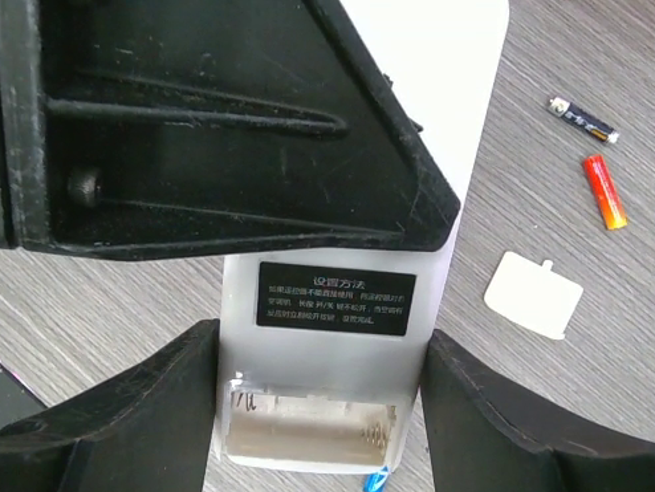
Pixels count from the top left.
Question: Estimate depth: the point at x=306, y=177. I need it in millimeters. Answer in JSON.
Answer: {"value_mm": 94}

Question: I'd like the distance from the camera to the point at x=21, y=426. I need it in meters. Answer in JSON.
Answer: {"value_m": 0.073}

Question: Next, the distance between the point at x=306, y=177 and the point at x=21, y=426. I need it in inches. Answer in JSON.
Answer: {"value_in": 2.3}

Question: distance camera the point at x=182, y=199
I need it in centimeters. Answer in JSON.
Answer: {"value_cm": 9.1}

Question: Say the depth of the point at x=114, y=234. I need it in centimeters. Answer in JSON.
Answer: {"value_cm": 8.4}

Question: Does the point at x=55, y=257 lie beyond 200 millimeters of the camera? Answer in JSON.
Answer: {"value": true}

